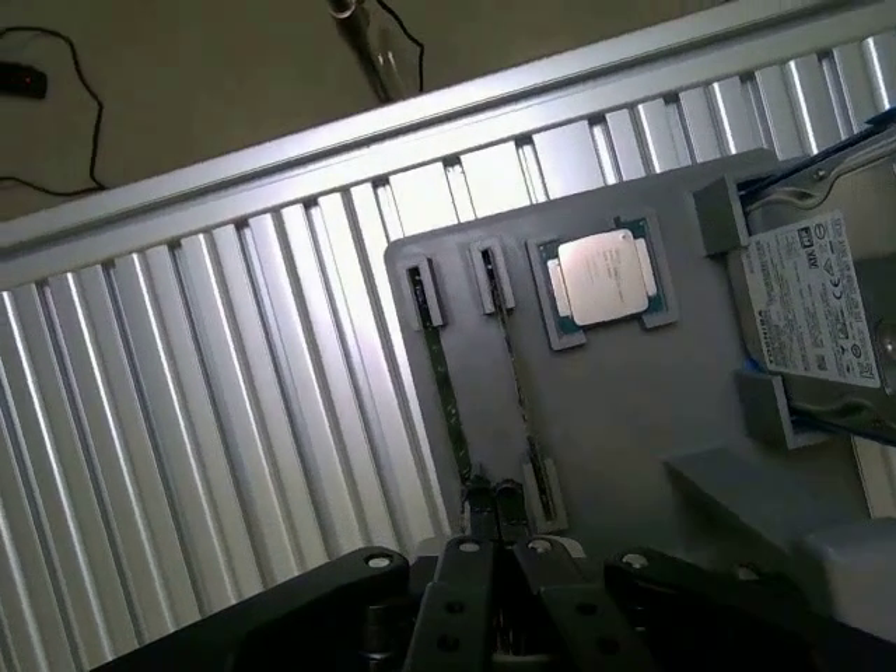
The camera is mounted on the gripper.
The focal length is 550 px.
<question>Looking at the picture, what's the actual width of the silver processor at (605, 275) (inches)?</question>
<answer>I'd say 1.9 in.</answer>
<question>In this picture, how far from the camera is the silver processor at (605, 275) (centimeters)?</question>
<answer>Somewhere near 26.6 cm.</answer>
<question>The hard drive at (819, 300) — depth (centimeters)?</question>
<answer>It's 20.1 cm away.</answer>
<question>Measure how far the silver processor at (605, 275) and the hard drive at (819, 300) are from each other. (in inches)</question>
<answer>About 3.6 in apart.</answer>
